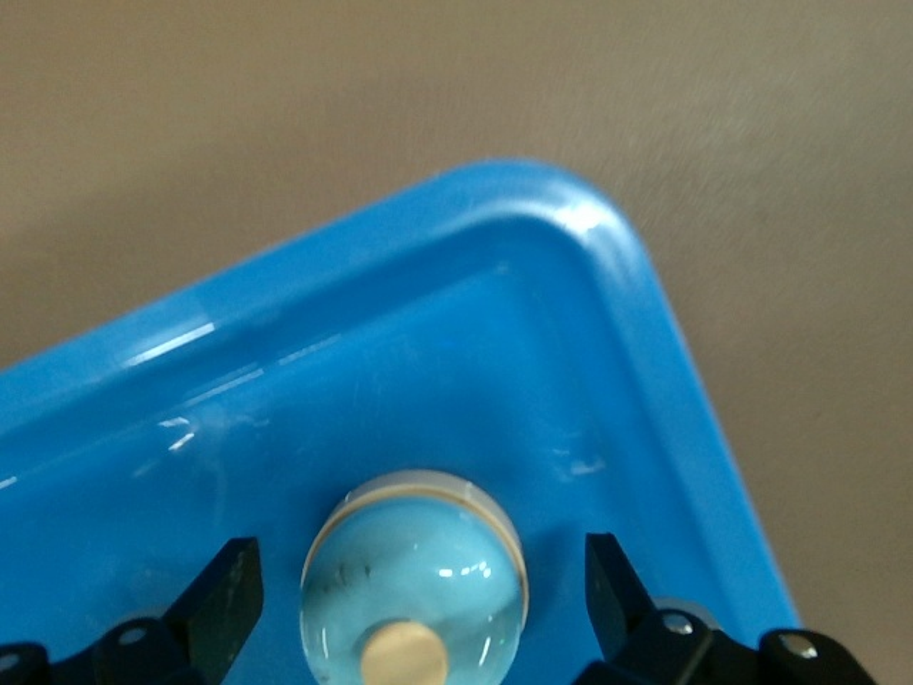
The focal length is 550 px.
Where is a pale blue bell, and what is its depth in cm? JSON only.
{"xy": [415, 577], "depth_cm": 13.0}
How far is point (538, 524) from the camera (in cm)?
16.5
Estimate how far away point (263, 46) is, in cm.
16.3
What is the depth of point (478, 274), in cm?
16.0
